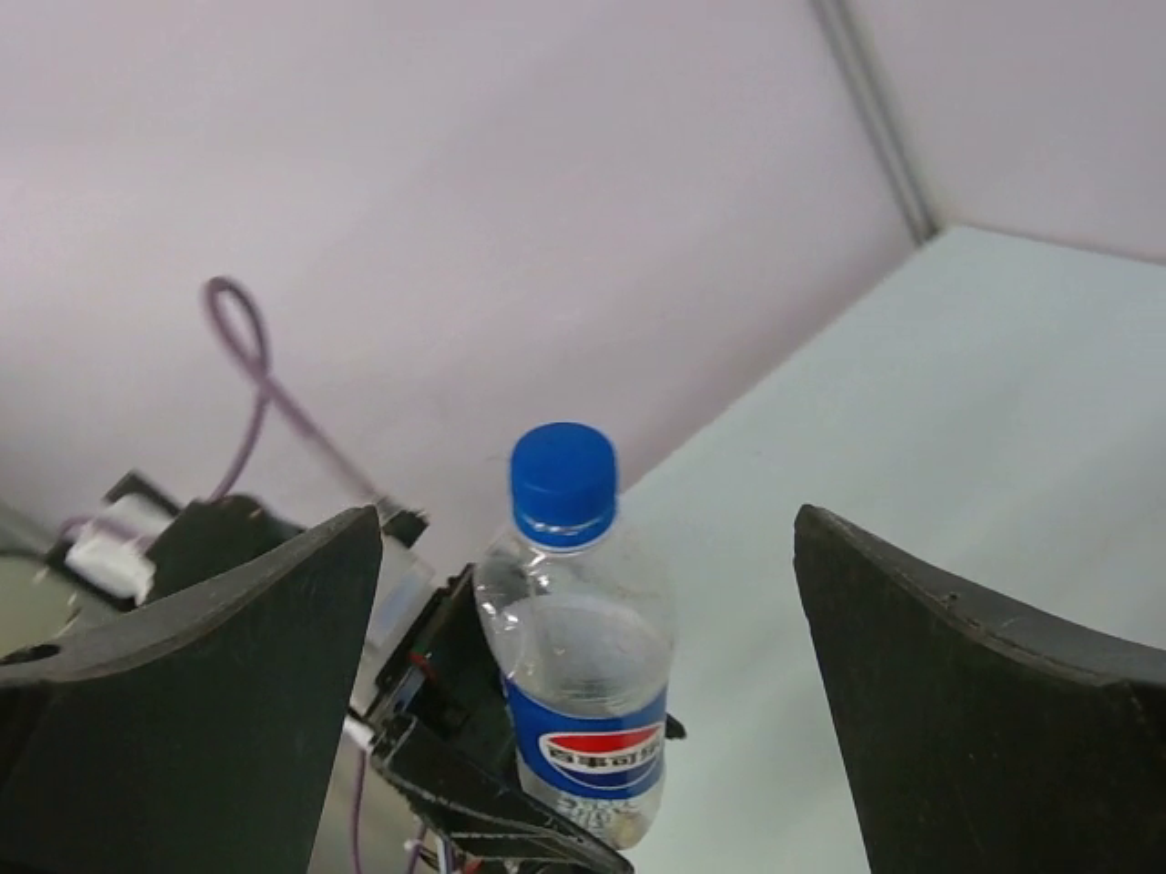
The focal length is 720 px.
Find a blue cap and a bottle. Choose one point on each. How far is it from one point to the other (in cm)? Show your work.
Blue cap: at (565, 474), depth ≈ 19.1 cm
Bottle: at (572, 599), depth ≈ 21.7 cm
Gap across the image ≈ 3.9 cm
Depth gap = 21.7 - 19.1 = 2.6 cm
Total distance = sqrt(gap across the image^2 + depth gap^2) = sqrt(3.9^2 + 2.6^2) = 4.7 cm
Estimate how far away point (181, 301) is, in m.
0.72
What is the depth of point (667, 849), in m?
0.54
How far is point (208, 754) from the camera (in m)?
0.08
